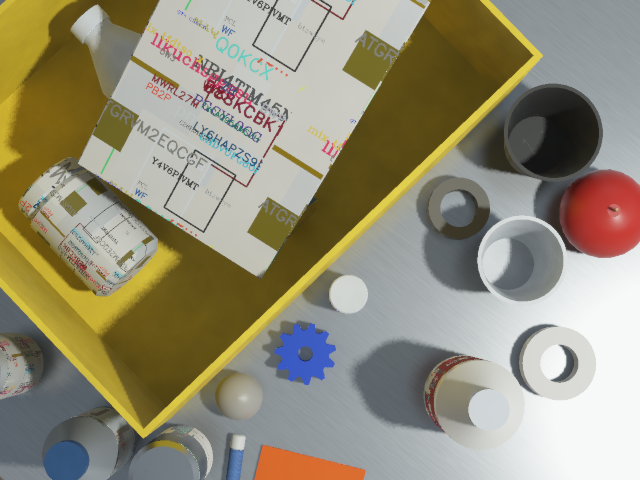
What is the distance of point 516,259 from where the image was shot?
108.3 centimetres

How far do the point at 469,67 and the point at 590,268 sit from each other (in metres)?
0.201

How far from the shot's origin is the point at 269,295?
3.547ft

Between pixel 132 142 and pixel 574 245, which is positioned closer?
pixel 132 142

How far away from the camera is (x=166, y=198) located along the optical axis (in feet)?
3.148

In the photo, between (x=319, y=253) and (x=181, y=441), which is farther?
(x=319, y=253)

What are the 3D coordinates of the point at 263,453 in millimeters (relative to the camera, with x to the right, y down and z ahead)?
(-48, 180, 1074)

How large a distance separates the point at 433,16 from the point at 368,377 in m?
0.310

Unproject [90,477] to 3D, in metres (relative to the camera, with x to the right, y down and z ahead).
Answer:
(-0.169, 0.175, 0.937)

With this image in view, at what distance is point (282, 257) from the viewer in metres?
1.083

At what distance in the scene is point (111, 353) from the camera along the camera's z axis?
1059 mm

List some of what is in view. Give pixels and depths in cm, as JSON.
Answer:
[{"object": "ball", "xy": [238, 396], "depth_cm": 104.0}]

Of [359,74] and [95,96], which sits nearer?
[359,74]

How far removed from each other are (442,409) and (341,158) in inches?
9.70

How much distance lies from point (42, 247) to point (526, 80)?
17.28 inches

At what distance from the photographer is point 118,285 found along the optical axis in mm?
1047

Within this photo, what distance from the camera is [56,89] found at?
1091mm

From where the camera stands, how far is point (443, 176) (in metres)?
1.091
